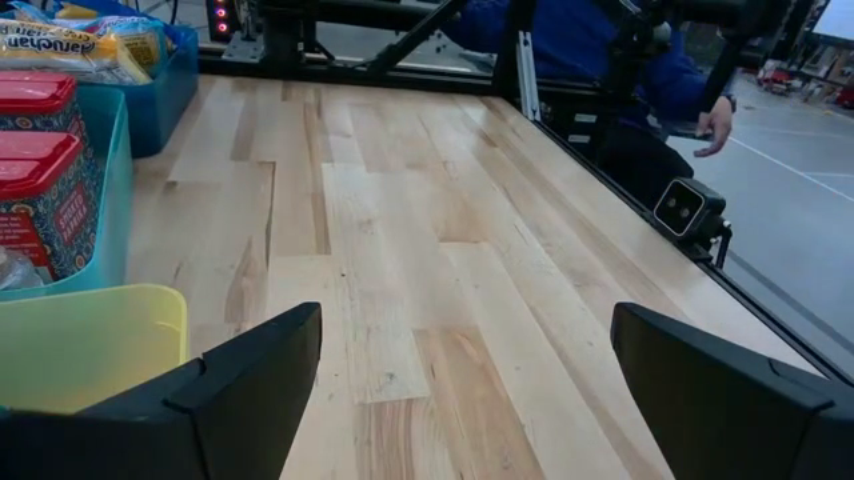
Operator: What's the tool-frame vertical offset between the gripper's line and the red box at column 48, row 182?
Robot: Up 1.2 cm.
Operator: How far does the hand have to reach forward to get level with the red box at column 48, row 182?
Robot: 11.2 cm.
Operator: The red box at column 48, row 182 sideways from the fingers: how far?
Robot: Left 19.9 cm.
